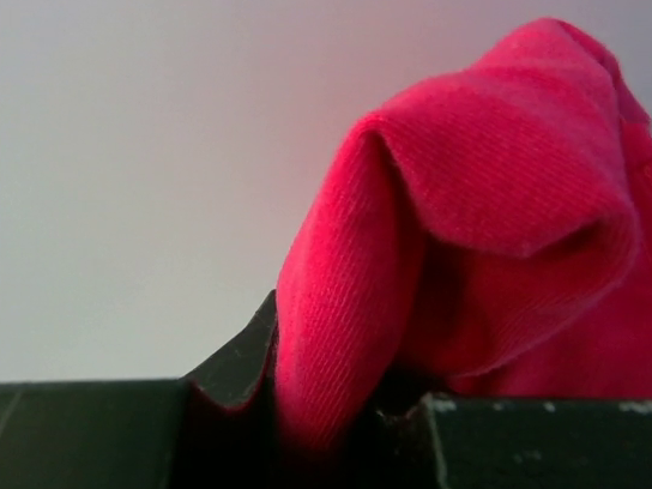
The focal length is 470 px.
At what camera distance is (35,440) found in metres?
0.032

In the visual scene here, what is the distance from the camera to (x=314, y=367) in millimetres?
74

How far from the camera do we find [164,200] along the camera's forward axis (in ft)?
0.994

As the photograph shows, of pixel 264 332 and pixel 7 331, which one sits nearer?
pixel 264 332

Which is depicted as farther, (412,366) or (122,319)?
(122,319)

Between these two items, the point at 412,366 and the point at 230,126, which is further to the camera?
the point at 230,126

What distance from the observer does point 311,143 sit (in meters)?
0.271

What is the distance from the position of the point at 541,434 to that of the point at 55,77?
0.997ft

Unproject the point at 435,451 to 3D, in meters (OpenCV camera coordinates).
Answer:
(0.008, 0.014, 0.032)

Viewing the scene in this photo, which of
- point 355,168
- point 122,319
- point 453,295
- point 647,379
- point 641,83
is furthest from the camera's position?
point 122,319

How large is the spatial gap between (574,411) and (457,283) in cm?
5.9

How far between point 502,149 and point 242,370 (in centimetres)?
5.9

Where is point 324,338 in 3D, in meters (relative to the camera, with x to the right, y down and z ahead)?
(0.000, 0.015, 0.074)

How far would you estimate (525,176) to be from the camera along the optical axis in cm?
7.4

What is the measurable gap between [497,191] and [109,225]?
302mm

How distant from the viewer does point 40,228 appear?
321 mm

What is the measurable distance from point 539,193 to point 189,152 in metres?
0.244

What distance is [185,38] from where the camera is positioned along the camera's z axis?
246mm

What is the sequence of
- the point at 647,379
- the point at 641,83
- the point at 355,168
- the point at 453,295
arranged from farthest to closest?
the point at 641,83
the point at 647,379
the point at 453,295
the point at 355,168

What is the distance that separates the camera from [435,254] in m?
0.091

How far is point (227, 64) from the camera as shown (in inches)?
9.90

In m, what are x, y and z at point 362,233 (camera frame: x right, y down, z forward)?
(0.006, -0.002, 0.073)

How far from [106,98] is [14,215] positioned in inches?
4.62
